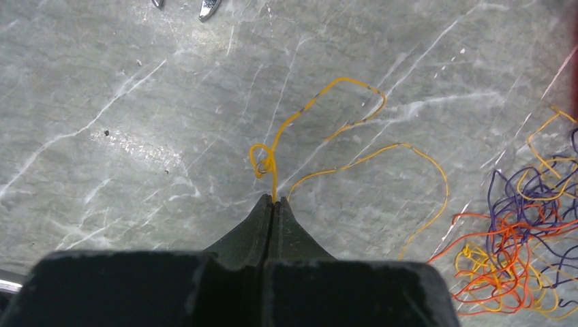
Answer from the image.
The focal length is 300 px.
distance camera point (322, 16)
Approximately 8.4 in.
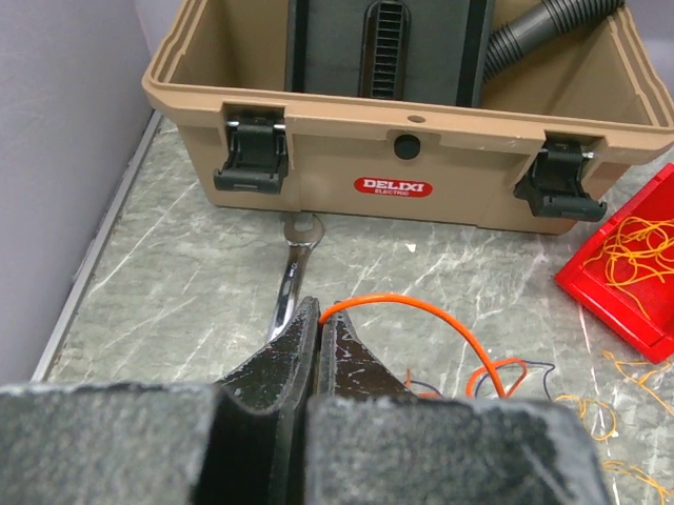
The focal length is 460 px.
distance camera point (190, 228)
Approximately 19.8 in.
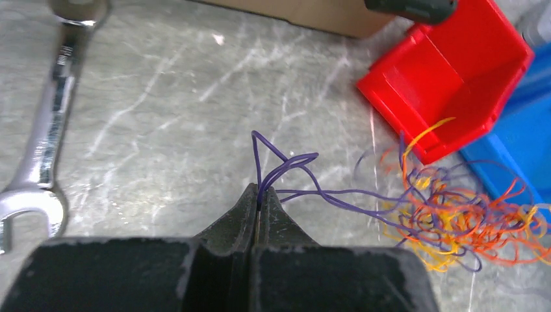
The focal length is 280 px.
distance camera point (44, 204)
Approximately 8.1 in.
